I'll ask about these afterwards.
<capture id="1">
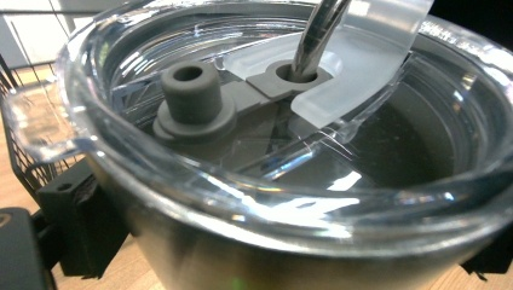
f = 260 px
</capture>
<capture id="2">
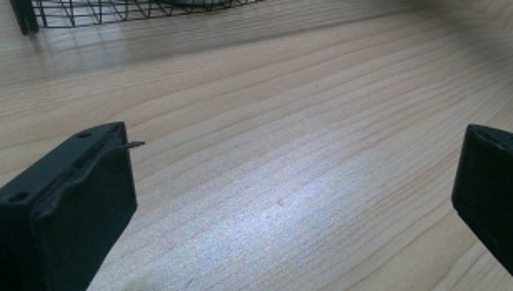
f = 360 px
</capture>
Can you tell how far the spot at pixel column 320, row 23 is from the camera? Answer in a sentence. Measured from the camera, the spot at pixel column 320, row 23 is 0.257 metres away.
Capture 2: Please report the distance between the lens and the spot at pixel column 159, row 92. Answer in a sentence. The spot at pixel column 159, row 92 has a depth from the camera of 0.185 metres.
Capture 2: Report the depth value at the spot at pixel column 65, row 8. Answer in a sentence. The distance from the camera to the spot at pixel column 65, row 8 is 0.208 metres.
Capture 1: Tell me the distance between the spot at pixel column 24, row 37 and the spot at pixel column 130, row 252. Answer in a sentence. The 3D distance between the spot at pixel column 24, row 37 and the spot at pixel column 130, row 252 comes to 2.048 metres.
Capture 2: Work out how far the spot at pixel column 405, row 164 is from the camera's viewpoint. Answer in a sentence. The range from the camera to the spot at pixel column 405, row 164 is 0.190 metres.
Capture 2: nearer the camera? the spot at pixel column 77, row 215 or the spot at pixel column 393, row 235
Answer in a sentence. Weighing the spot at pixel column 77, row 215 against the spot at pixel column 393, row 235 for camera distance, the nearer is the spot at pixel column 77, row 215.
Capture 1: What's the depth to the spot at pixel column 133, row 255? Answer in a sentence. From the lens, the spot at pixel column 133, row 255 is about 0.200 metres away.
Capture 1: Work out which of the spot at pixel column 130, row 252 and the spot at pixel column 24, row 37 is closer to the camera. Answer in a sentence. The spot at pixel column 130, row 252 and the spot at pixel column 24, row 37 differ in depth, and the closer of them is the spot at pixel column 130, row 252.
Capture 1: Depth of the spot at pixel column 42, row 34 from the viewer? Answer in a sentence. Seen from the camera, the spot at pixel column 42, row 34 lies at a depth of 1.661 metres.
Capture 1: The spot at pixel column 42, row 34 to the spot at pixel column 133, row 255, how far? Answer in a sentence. The distance from the spot at pixel column 42, row 34 to the spot at pixel column 133, row 255 is 2.091 metres.
